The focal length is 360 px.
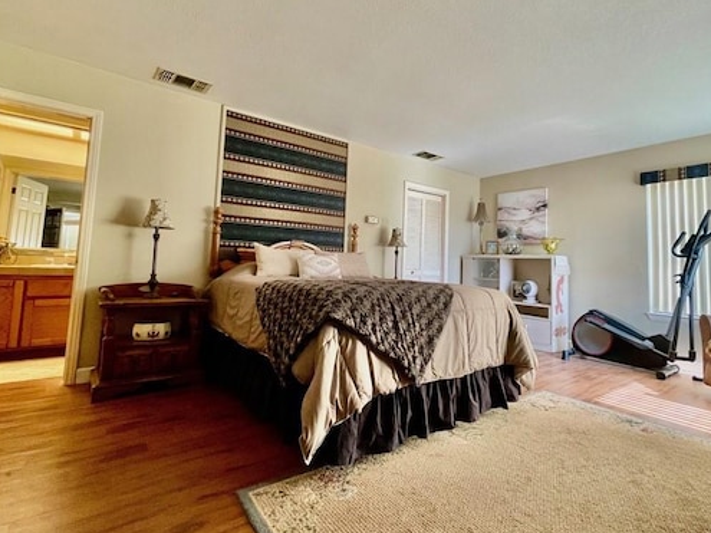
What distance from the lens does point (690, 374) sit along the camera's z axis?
3515mm

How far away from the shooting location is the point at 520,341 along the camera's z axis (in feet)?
8.43

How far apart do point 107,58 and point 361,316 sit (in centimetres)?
280

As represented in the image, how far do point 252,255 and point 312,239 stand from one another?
75 centimetres

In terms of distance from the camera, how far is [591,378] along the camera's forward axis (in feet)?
11.1

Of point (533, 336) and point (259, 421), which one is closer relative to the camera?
point (259, 421)

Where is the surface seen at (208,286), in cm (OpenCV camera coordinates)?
(-134, 16, 348)

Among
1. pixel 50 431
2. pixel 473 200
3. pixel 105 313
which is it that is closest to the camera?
pixel 50 431

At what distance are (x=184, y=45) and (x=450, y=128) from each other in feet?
8.56

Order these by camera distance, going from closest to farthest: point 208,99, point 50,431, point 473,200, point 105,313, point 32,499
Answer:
point 32,499 → point 50,431 → point 105,313 → point 208,99 → point 473,200

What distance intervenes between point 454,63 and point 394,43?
1.69ft

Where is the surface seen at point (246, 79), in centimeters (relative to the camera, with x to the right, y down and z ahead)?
(-90, -157, 299)

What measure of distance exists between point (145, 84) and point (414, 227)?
3514 millimetres

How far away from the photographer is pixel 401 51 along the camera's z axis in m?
2.42

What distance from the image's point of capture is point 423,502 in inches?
62.8

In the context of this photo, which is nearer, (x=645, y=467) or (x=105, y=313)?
(x=645, y=467)

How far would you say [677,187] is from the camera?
12.6ft

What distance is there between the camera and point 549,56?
93.0 inches

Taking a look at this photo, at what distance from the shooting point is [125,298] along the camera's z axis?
2.88m

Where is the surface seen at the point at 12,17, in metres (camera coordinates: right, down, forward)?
(-2.17, -1.59, 2.34)

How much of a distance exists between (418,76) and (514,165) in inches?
120

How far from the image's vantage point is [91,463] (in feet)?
6.25
